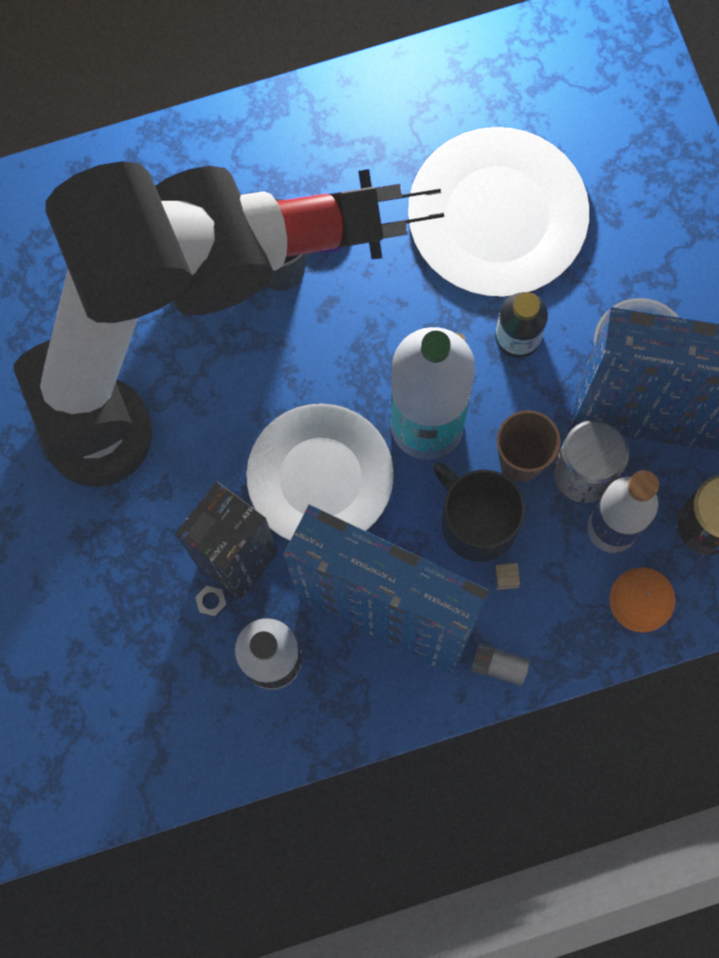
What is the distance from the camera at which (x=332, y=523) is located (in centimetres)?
154.0

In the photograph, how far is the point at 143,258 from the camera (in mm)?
1347

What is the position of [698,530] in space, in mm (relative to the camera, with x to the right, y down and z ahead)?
(382, 59, 1761)

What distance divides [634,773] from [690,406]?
100.4 centimetres

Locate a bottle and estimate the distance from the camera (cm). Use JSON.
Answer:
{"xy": [431, 392], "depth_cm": 162.8}

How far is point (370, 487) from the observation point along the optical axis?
185.4 cm

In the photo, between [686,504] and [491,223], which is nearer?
[686,504]

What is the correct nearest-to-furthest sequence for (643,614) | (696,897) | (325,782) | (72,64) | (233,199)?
(696,897), (233,199), (643,614), (325,782), (72,64)

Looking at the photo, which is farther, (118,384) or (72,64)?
(72,64)

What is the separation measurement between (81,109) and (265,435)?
1209 millimetres

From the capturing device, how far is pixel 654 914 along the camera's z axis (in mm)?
1282

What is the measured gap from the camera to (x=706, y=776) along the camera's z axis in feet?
8.338

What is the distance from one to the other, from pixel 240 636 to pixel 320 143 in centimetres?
64.9

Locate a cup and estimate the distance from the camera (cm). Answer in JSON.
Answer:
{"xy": [526, 444], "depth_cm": 186.9}

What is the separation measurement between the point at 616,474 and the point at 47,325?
715 millimetres

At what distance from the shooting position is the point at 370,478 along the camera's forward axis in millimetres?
1858

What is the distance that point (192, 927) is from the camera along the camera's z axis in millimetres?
2499

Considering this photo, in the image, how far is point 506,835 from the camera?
8.284ft

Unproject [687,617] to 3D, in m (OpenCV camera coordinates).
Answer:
(0.383, 0.162, 1.823)
